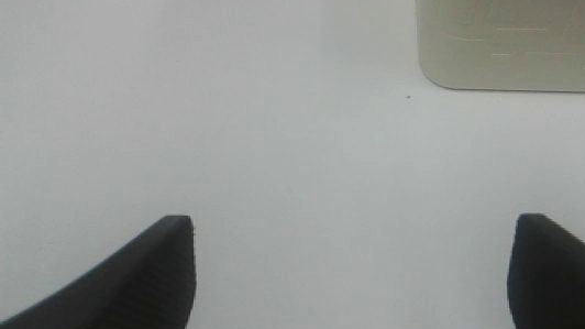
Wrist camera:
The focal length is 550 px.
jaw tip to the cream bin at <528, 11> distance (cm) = 31.3
